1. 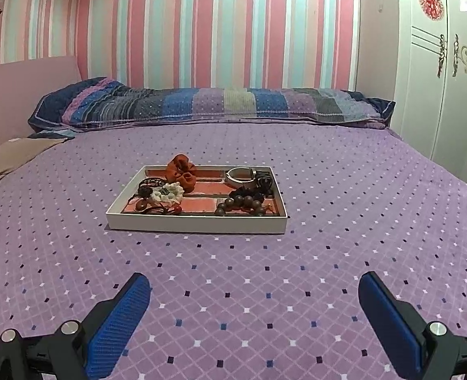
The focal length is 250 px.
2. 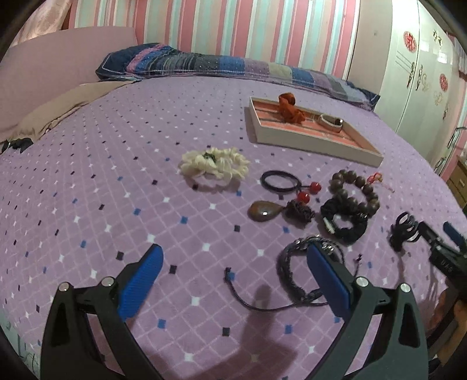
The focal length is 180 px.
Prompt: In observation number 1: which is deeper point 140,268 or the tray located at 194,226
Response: The tray located at 194,226.

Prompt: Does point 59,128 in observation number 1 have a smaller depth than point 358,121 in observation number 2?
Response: Nope.

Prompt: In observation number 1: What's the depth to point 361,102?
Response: 1.376 meters.

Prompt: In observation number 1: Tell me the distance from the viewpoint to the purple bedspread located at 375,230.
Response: 0.426 meters.

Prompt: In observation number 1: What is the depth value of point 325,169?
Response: 0.695 meters.

